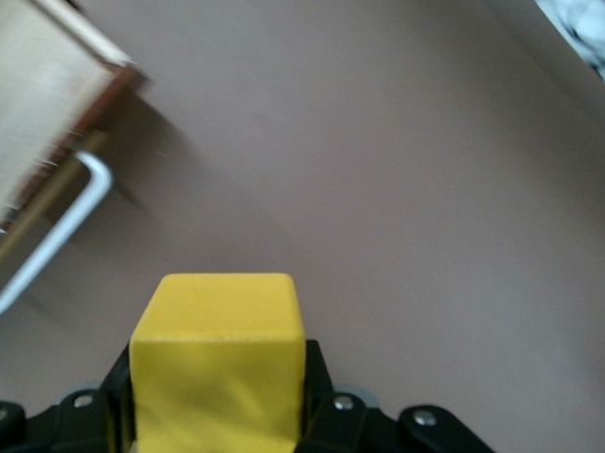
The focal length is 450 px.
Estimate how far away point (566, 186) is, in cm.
51.8
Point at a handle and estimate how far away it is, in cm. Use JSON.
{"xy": [101, 178], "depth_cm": 36.2}
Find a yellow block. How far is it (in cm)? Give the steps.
Pixel: (216, 350)
Endpoints: (132, 375), (303, 375)
Size in the image = 303 - 132 = 171 px
Real size: about 4.9 cm
Distance = focal length * real size / size in the image = 450 * 4.9 / 171 = 12.9 cm
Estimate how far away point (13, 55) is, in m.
0.374
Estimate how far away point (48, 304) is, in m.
0.518
